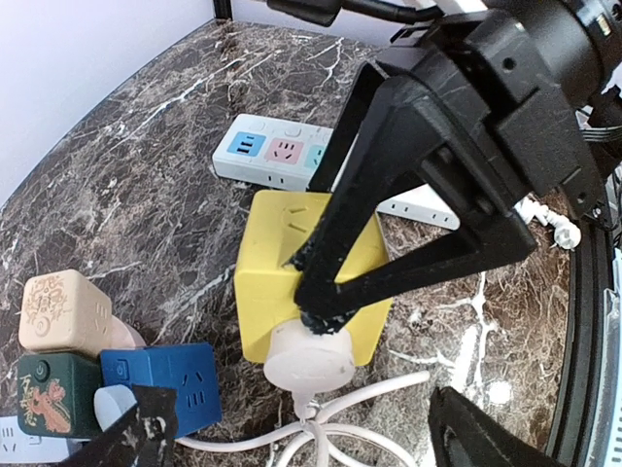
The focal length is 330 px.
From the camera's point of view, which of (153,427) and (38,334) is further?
(38,334)

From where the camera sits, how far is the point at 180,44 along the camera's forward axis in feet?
1.782

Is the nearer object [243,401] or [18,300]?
[243,401]

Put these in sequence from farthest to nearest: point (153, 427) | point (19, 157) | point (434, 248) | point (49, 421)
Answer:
1. point (19, 157)
2. point (49, 421)
3. point (434, 248)
4. point (153, 427)

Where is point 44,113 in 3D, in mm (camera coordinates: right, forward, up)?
(-399, 384, 188)

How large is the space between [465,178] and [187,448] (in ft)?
0.361

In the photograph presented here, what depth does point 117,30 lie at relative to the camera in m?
0.439

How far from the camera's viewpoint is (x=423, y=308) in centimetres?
27.7

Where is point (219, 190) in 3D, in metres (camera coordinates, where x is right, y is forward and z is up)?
(-0.089, 0.347, 0.048)

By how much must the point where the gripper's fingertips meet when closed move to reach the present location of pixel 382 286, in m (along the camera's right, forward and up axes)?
(0.023, 0.013, 0.037)

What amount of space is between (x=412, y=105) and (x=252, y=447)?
242 millimetres

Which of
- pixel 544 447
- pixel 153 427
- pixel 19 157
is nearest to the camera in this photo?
pixel 153 427

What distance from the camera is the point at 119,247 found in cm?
31.0

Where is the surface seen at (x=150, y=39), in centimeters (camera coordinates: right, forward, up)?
(-29.0, 51.5, 37.2)

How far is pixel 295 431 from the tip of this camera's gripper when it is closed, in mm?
157

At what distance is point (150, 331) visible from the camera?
265mm

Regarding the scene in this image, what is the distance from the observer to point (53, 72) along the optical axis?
0.370 m

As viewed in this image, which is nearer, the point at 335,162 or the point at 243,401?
the point at 335,162

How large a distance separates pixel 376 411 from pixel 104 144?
452 millimetres

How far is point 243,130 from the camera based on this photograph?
35.2 cm

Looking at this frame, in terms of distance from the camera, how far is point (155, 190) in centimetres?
34.8

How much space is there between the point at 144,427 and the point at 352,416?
201 mm

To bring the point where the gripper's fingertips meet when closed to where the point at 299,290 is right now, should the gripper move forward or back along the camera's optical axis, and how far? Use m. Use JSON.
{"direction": "forward", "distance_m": 0.018}

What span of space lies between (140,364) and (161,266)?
0.141 meters

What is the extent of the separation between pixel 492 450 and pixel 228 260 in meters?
0.273

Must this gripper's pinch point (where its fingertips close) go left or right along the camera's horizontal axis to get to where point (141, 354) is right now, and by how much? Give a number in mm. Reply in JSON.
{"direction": "left", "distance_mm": 98}

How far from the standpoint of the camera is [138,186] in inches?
13.85
